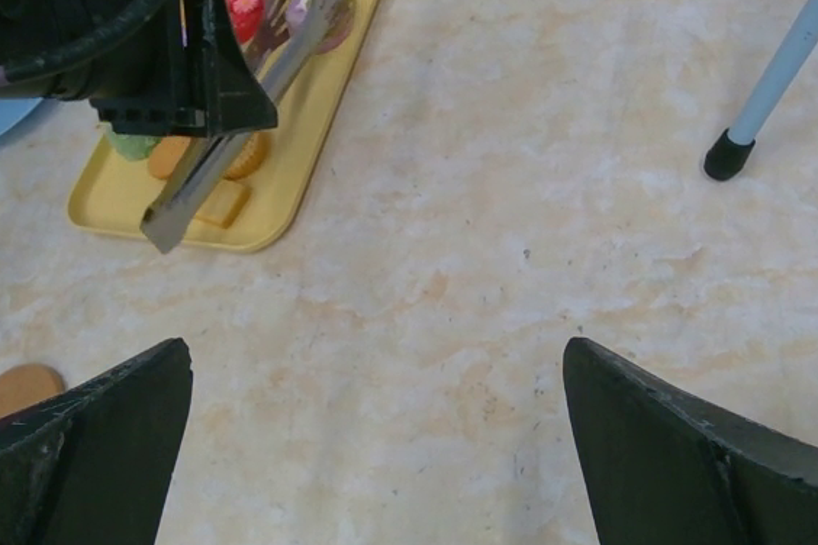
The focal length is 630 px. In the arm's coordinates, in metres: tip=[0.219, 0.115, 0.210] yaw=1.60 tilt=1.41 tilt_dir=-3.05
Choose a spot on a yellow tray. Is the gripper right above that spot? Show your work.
Yellow tray: at (113, 194)
Spot straight below the gripper: (520, 496)
Gap right in the image ~ -0.309 m
Gap up in the image ~ 0.255 m
Image right, in the arm's axes = (cos(yaw), sin(yaw)) = (cos(1.60), sin(1.60)) = (-0.029, 1.000)
Image up, in the arm's axes = (-sin(yaw), cos(yaw)) = (-1.000, -0.029)
Move = gap right * image right + gap up * image up = -0.309 * (-0.029, 1.000) + 0.255 * (-1.000, -0.029) = (-0.246, -0.316) m
Target = tip + move = (0.219, 0.115) + (-0.246, -0.316) = (-0.027, -0.201) m
Length of the move = sqrt((-0.246)**2 + (-0.316)**2) = 0.400 m
Lined up (within 0.02 m)? 0.400 >= 0.02, so no
